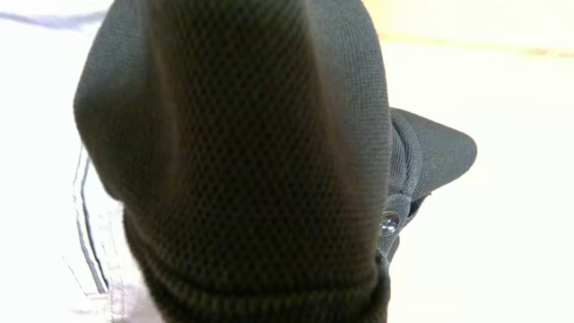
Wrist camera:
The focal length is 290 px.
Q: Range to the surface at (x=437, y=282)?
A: Around 0.277 metres.
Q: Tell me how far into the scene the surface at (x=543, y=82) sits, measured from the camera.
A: Around 0.313 metres.
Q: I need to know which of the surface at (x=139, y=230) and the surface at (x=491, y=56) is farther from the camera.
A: The surface at (x=491, y=56).
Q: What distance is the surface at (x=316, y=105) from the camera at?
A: Around 0.061 metres.
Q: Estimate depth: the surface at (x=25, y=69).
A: Around 0.270 metres.
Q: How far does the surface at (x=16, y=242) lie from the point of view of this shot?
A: Around 0.252 metres.
